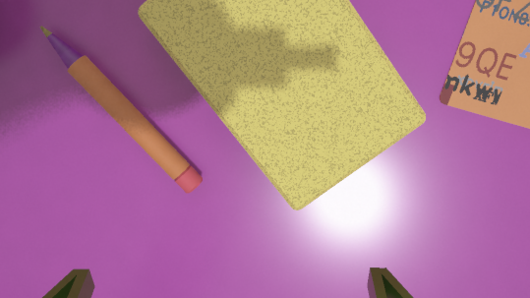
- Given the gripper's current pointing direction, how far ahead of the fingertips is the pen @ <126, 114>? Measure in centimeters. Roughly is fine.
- 12 cm.
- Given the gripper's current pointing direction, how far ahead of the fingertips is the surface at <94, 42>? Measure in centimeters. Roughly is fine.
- 14 cm.
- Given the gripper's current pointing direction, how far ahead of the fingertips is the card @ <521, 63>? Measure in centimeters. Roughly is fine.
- 14 cm.
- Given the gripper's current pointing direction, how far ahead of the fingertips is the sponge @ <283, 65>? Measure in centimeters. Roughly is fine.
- 11 cm.
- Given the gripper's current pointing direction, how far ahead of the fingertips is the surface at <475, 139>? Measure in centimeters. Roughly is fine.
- 13 cm.
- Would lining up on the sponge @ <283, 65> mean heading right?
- Yep.
